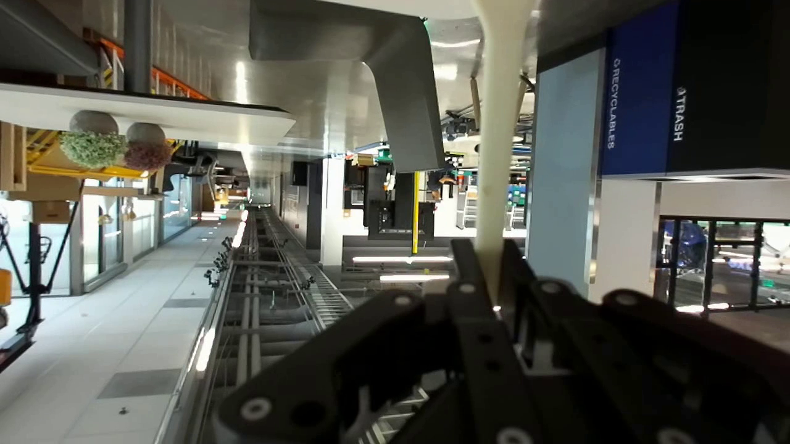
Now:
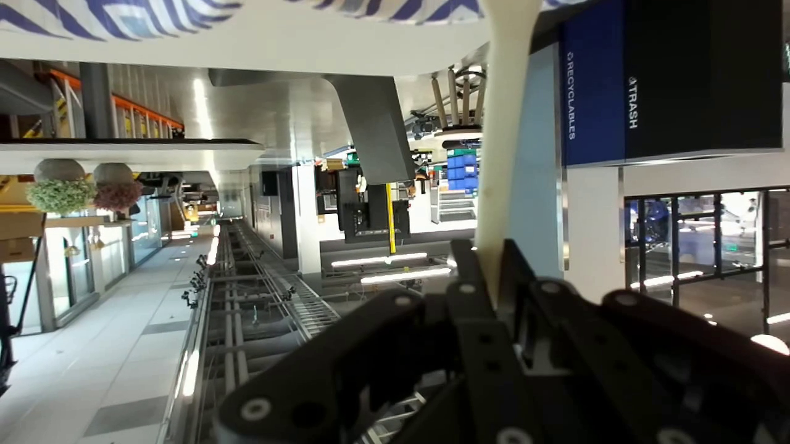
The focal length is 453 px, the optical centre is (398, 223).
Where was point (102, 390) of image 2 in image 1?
[120, 356]
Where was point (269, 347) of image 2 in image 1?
[284, 333]
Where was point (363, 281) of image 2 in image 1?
[382, 279]
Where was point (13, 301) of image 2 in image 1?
[45, 261]
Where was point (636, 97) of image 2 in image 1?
[684, 108]
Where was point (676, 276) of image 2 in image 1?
[707, 306]
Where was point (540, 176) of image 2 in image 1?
[573, 186]
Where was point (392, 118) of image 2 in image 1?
[427, 105]
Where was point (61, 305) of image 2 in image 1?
[90, 271]
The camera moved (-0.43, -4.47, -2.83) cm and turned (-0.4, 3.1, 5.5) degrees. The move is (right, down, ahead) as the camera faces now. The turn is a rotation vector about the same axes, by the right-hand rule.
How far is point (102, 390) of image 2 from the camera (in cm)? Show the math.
Match in image 1: (120, 356)
Lens distortion: small
Without the rotation = (120, 356) rotated by (0.4, -3.1, -5.5) degrees = (100, 385)
Parallax in y = 385 − 390 = -5 px, too small to triangulate
Depth by eye ≈ 412.3 cm
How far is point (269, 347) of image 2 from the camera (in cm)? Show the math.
Match in image 1: (284, 333)
Lens distortion: small
Without the rotation = (284, 333) rotated by (0.4, -3.1, -5.5) degrees = (269, 343)
Parallax in y = 343 − 347 = -4 px, too small to triangulate
Depth by eye ≈ 506.7 cm
